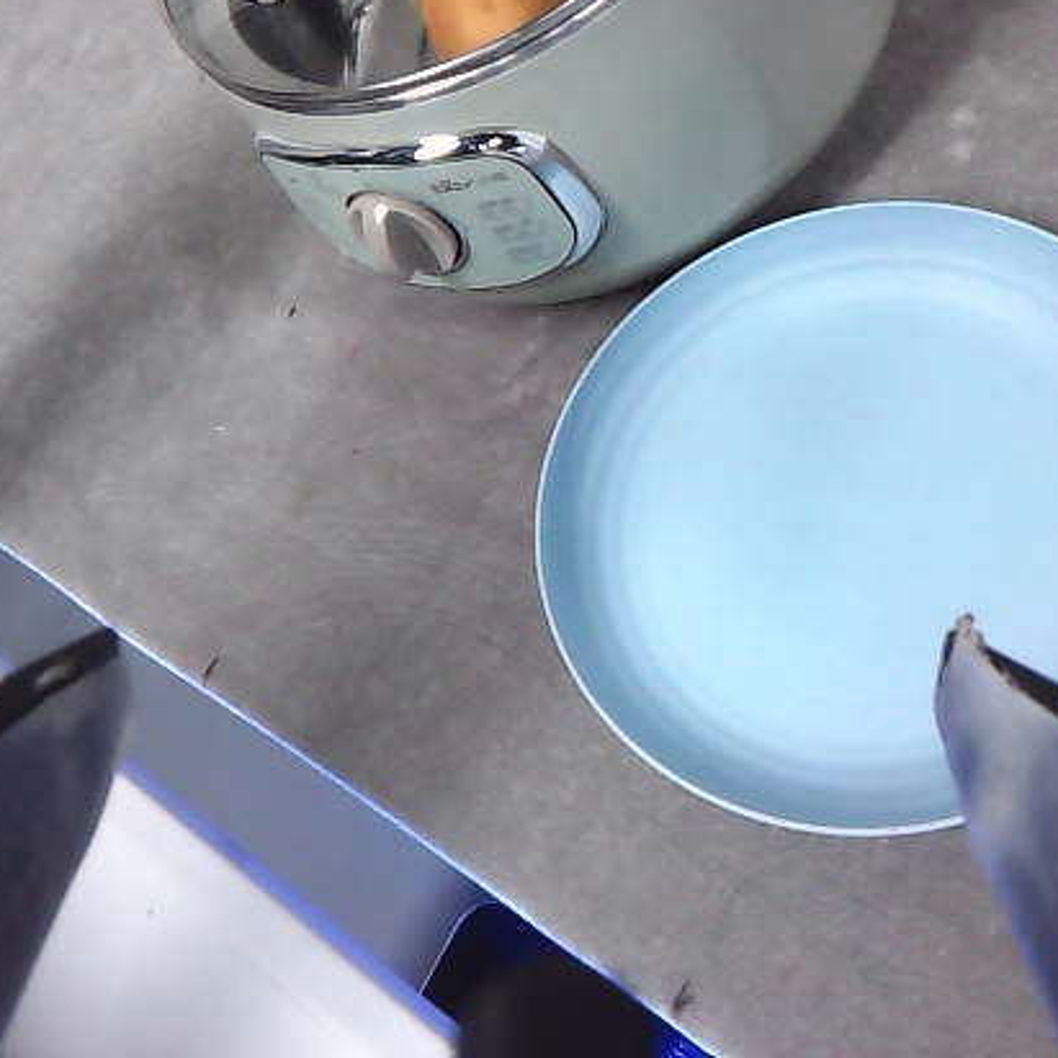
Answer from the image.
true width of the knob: 4 centimetres
